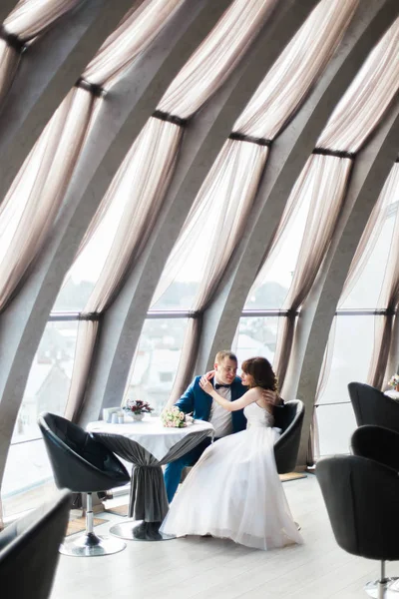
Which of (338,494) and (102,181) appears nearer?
(338,494)

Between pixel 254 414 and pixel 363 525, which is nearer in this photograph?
pixel 363 525

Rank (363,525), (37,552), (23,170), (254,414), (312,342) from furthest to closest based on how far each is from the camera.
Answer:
(312,342) > (254,414) > (23,170) > (363,525) > (37,552)

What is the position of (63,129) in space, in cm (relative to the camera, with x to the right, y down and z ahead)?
(-105, -131, 596)

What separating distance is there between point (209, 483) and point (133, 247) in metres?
2.27

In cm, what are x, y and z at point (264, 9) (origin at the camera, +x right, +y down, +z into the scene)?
(55, -244, 650)

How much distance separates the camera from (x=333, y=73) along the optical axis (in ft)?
24.7

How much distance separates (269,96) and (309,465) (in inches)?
177

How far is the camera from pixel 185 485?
6551mm

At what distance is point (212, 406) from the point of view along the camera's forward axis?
719 centimetres

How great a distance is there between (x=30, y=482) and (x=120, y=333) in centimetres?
158

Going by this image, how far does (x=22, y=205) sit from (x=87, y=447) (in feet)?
6.94

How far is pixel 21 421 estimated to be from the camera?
6824mm

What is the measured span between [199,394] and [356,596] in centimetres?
248

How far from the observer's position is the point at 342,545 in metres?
4.52

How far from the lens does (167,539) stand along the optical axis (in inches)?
252

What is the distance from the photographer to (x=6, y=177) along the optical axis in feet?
17.1

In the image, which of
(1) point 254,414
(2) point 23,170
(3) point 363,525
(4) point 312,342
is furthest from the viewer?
(4) point 312,342

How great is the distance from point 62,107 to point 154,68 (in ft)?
2.50

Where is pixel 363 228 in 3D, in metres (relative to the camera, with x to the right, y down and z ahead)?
(1.94, -0.84, 9.15)

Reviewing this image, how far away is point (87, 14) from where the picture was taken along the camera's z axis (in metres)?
5.16

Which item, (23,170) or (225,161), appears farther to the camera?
(225,161)

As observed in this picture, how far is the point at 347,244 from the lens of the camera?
9141 millimetres
